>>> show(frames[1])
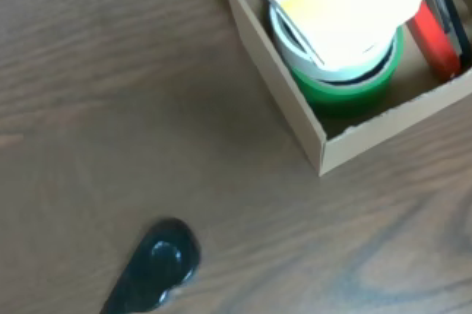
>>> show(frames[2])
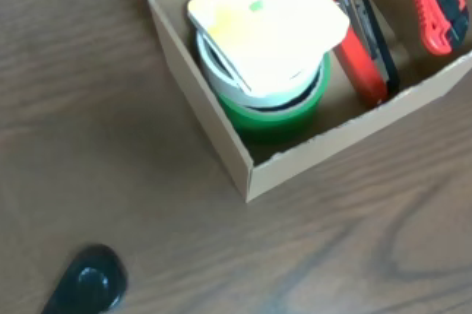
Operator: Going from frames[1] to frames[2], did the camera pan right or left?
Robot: Right
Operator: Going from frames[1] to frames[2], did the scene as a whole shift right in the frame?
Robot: No
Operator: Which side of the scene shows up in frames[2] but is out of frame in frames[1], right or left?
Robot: Right
